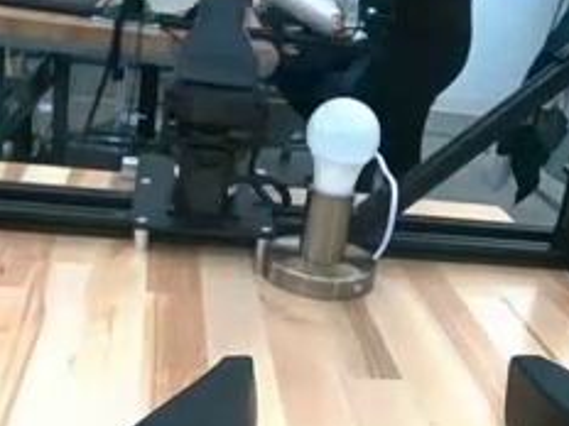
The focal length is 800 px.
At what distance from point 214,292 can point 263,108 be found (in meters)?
0.159

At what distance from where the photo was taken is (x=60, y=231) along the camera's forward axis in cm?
69.2

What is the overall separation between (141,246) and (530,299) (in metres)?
0.342

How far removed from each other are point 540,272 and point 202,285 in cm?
33.6

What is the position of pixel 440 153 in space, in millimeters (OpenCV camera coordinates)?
(140, -53, 711)

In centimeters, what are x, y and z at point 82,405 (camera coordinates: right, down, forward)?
(-11.7, 11.2, 45.8)

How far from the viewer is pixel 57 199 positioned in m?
0.728

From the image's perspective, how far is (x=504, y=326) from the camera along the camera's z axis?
0.630 m

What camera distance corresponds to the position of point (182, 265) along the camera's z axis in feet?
2.165

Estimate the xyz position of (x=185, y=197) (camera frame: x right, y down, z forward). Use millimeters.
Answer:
(-87, -13, 708)

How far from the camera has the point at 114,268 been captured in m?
0.637

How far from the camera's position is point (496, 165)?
2839 millimetres

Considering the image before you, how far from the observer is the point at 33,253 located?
0.648 metres

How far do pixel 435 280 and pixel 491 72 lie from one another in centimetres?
362.0

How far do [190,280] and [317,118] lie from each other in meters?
0.163

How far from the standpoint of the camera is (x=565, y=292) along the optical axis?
71.6cm

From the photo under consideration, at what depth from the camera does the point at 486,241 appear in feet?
2.522

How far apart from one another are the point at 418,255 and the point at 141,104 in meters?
2.497
